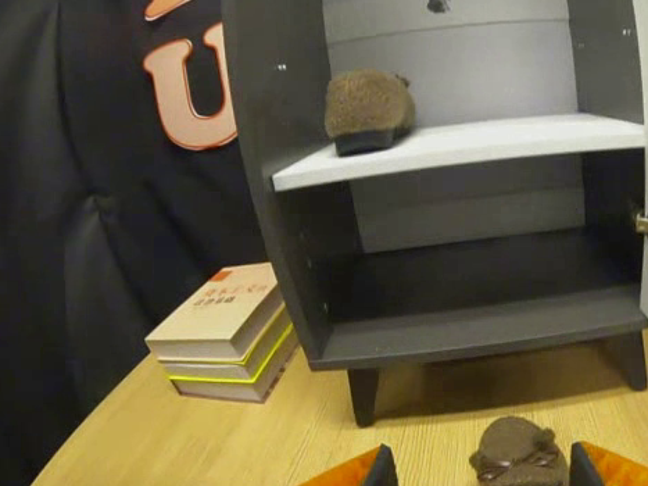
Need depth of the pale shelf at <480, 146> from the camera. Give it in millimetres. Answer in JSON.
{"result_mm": 327}
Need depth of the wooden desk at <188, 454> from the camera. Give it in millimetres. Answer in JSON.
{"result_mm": 489}
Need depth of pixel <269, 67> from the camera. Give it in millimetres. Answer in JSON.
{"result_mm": 395}
